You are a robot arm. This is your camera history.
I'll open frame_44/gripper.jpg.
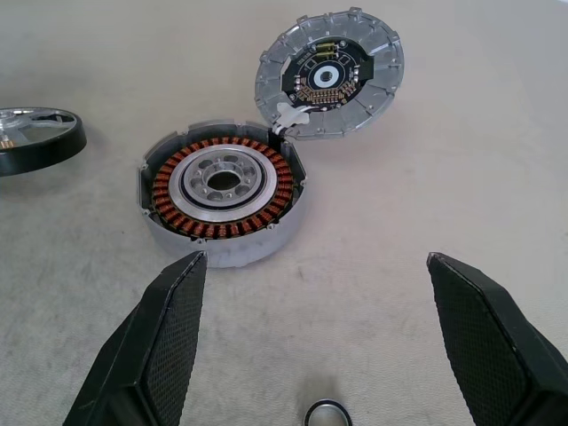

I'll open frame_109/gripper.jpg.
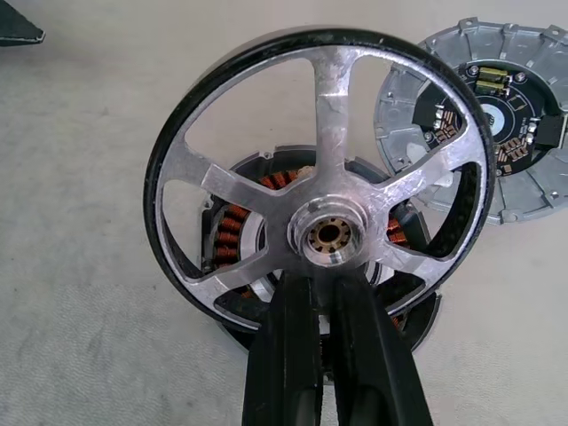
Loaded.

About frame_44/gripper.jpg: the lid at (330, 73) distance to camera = 21.5 cm
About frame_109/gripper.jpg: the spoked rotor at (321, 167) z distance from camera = 7.7 cm
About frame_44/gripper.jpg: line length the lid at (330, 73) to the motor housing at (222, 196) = 10.4 cm
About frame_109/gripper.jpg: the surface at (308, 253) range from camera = 8.4 cm
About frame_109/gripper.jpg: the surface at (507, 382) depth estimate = 13.8 cm
